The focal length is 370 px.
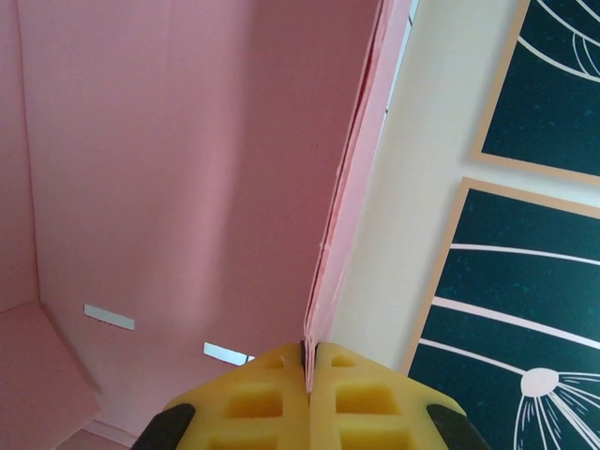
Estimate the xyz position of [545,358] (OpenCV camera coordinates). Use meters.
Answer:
(0.277, 0.146, 0.414)

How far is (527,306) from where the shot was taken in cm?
41.9

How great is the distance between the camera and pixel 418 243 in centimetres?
46.4

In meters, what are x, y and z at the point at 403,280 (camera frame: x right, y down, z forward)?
(0.133, 0.066, 0.473)

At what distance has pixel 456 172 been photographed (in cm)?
44.3

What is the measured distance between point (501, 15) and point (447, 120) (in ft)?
0.41

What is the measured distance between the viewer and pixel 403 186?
46.7cm

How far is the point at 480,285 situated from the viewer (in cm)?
43.9

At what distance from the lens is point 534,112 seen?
40.9 centimetres

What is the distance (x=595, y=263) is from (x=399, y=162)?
0.24 m

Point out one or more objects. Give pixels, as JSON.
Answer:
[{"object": "pink wall", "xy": [187, 169]}]

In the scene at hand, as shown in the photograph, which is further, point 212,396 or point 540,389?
point 540,389

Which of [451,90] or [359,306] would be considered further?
[359,306]

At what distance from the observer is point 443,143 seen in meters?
0.45

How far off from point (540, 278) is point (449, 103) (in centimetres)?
22.8

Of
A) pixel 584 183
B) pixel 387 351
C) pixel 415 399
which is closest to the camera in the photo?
pixel 415 399

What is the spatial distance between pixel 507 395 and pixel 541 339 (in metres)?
0.08

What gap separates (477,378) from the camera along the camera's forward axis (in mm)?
444
